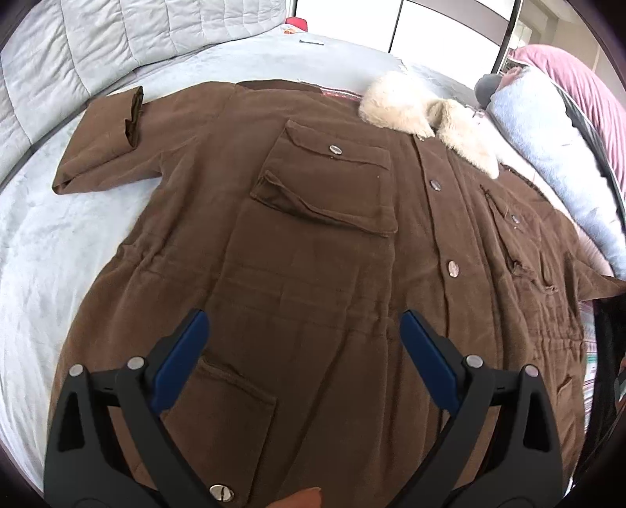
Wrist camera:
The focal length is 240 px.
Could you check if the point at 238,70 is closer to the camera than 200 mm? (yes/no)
No.

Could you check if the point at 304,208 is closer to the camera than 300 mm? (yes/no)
Yes.

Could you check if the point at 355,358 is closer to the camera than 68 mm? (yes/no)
No.

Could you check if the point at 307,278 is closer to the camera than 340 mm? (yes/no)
Yes.

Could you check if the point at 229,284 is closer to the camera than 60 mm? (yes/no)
No.

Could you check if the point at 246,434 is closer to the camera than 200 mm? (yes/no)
Yes.

